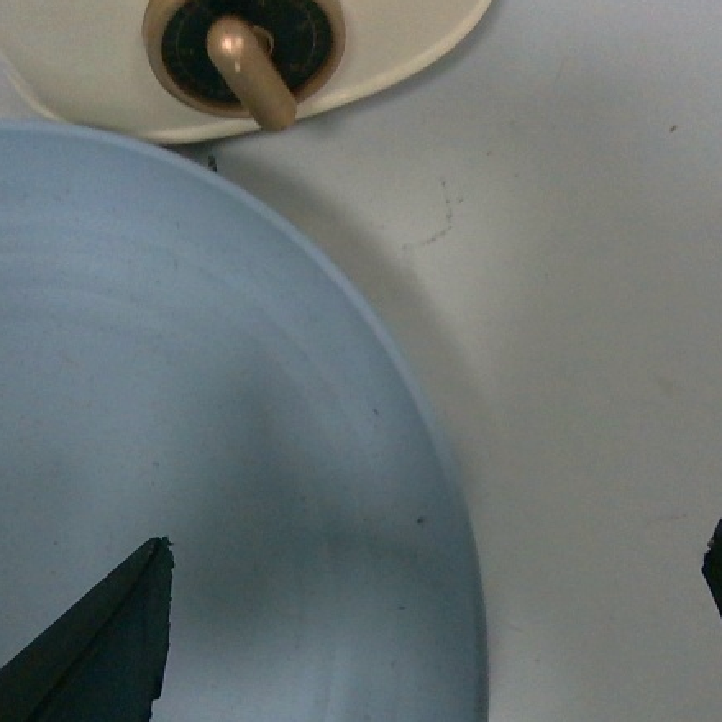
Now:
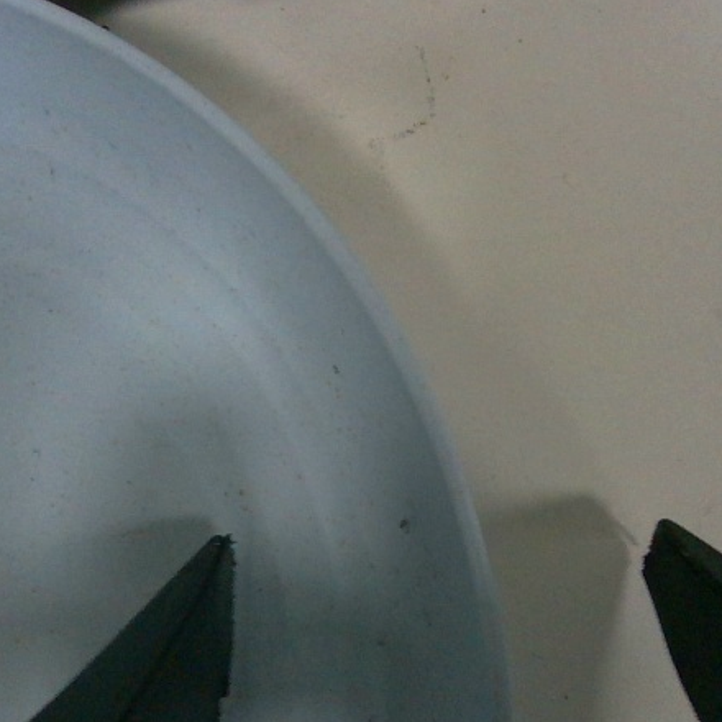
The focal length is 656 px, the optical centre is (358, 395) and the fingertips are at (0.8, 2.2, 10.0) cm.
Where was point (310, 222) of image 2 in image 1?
[363, 315]
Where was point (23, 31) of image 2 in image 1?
[162, 172]
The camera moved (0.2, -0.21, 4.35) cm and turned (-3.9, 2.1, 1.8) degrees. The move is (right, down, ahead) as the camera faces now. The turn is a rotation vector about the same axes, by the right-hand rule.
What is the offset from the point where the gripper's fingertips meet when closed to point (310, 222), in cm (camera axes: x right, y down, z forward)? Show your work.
Same point in image 1: (363, 315)
Lens distortion: small
Corrected for the turn = (363, 315) rotated by (3.9, -2.1, -1.8) degrees = (336, 269)
Shift in y = 269 - 222 = 47 px
Pixels from centre = 269 - 395 = -126 px
Depth = (focal length × move down - pixels from centre × move ahead) / shift = (656 × (-0.21) - (-126) × 4.35) / 47 = (-137.76 - (-548.1)) / 47 = 410.34 / 47 = 8.7 cm
Right of the camera = (x - centre x) × depth / focal length = (310 - 358) × 8.7 / 656 = -0.6 cm
Down from the camera = (y - centre y) × depth / focal length = (222 - 395) × 8.7 / 656 = -2.3 cm
Offset = (right, down, depth) - fingertips = (-0.6, -2.3, 8.7) - (0.8, 2.2, 10.0) = (-1.4, -4.5, -1.3) cm
If I closed now, would that point be between the fingertips? no
